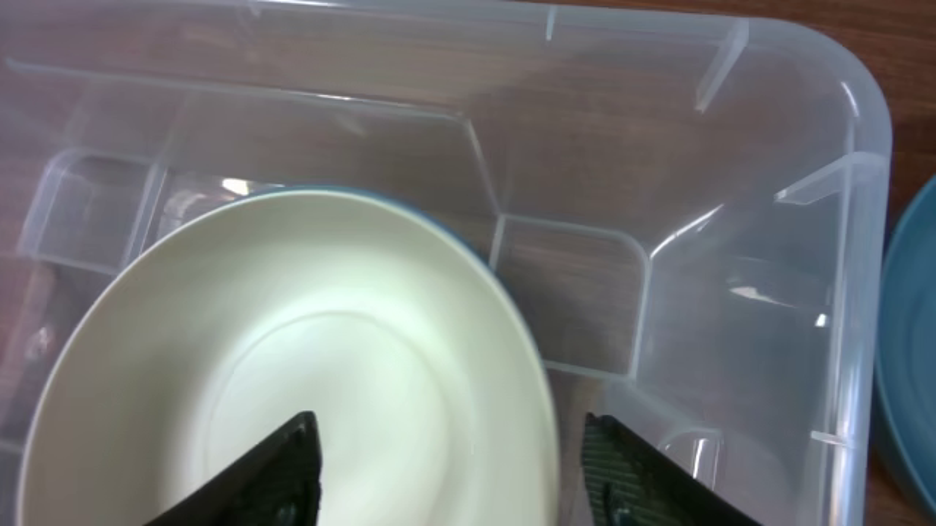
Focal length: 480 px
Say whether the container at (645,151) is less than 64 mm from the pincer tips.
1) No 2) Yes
1
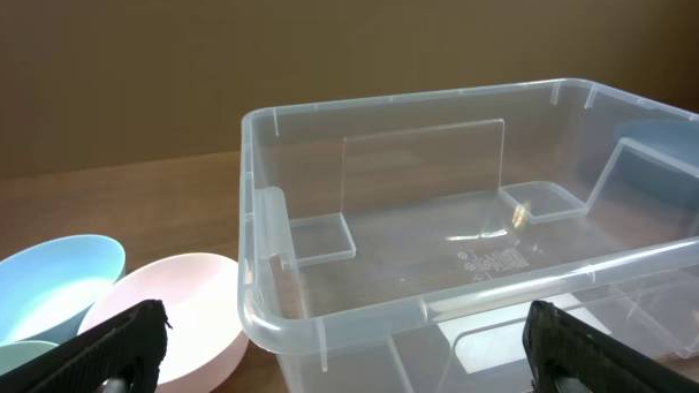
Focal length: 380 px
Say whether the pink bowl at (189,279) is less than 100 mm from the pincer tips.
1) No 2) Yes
1
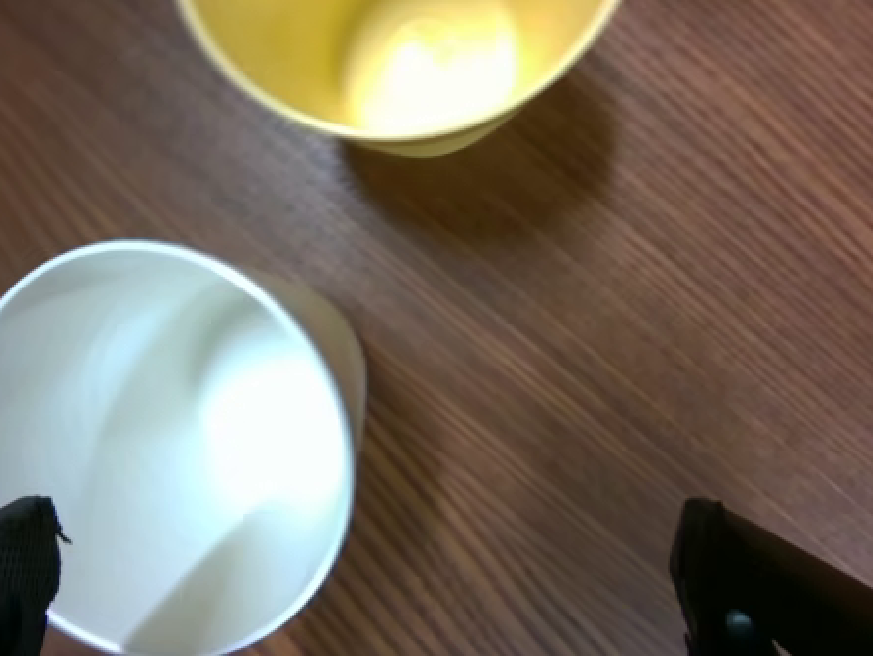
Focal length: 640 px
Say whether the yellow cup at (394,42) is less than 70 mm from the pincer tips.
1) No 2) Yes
1
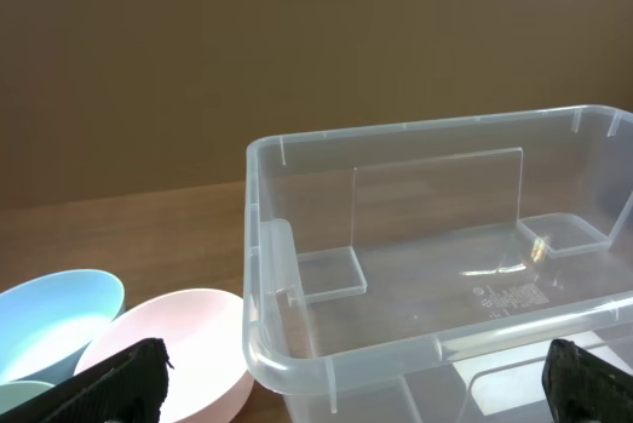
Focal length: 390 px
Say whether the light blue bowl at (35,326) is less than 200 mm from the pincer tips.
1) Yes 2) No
2
